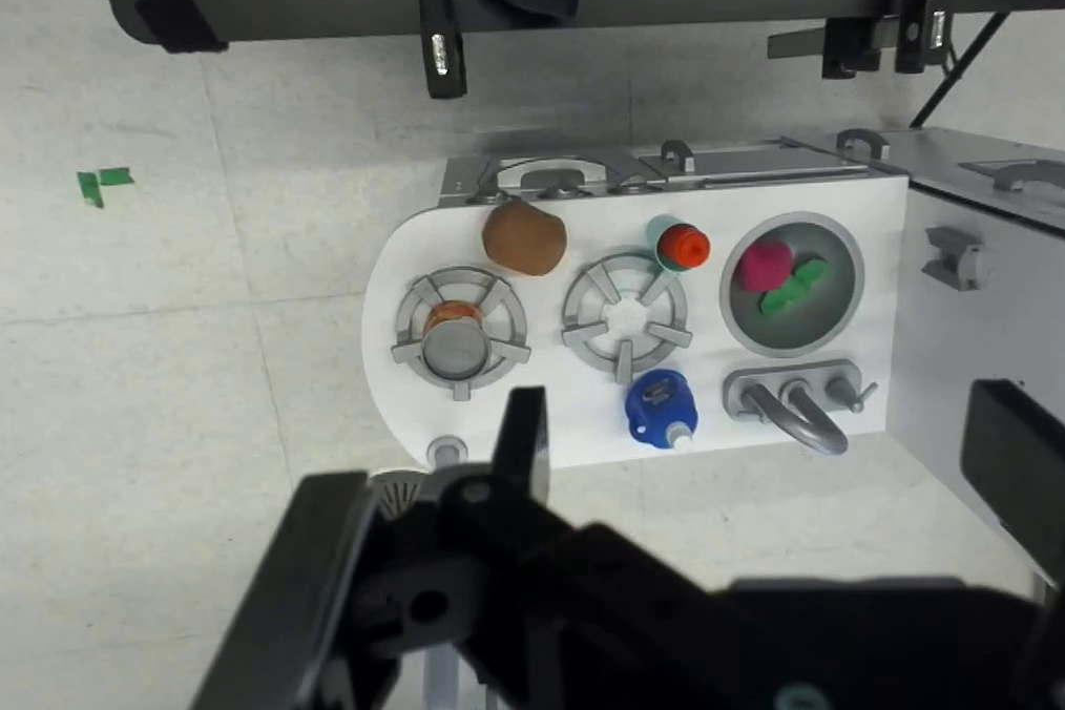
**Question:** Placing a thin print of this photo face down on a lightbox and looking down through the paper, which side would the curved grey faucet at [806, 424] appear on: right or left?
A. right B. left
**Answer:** B

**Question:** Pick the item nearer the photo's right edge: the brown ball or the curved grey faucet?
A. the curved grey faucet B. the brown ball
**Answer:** A

